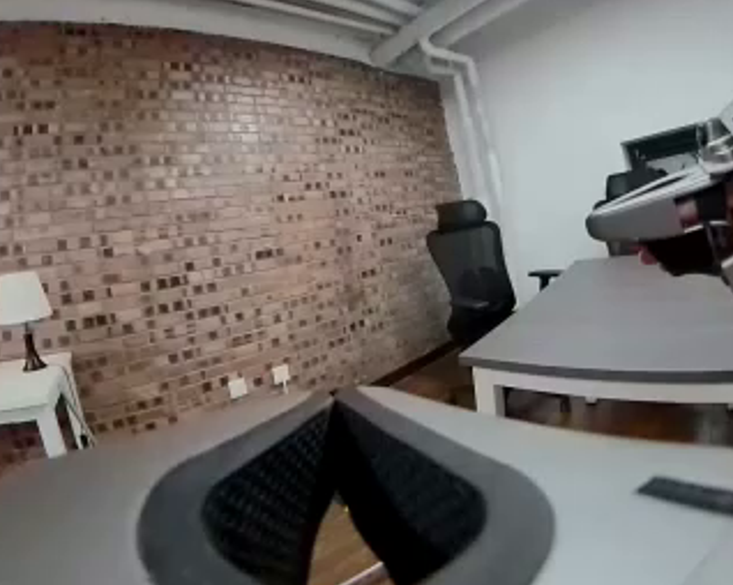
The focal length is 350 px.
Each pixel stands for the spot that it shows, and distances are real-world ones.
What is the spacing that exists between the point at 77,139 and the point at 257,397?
152.3cm

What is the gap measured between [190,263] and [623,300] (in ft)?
5.447

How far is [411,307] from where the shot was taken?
8.156ft

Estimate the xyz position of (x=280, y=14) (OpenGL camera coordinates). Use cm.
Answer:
(-49.0, 170.9, -166.6)

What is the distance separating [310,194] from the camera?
6.256ft

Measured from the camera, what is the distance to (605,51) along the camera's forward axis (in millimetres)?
1745

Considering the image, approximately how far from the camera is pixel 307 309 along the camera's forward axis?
192.7cm

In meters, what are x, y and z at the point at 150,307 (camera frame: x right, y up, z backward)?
(-0.949, -0.098, -1.379)

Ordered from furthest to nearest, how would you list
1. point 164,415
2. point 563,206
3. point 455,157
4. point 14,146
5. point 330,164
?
1. point 455,157
2. point 563,206
3. point 330,164
4. point 164,415
5. point 14,146

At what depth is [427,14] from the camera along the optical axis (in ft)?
5.955

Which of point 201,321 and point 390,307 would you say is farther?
point 390,307

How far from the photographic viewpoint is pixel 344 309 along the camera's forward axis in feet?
6.892

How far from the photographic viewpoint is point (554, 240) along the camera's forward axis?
2.428 meters

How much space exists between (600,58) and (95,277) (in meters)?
3.139

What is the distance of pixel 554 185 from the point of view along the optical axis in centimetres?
230.5

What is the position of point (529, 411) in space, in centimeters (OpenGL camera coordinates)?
(83.0, -62.0, -175.1)

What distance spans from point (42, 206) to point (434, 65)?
256.0cm

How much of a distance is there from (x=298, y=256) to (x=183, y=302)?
0.669m

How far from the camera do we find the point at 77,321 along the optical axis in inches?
45.98

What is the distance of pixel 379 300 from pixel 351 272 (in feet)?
0.953

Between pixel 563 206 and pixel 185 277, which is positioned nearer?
pixel 185 277

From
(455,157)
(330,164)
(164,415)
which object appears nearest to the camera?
(164,415)

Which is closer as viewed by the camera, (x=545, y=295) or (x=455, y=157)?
(x=545, y=295)
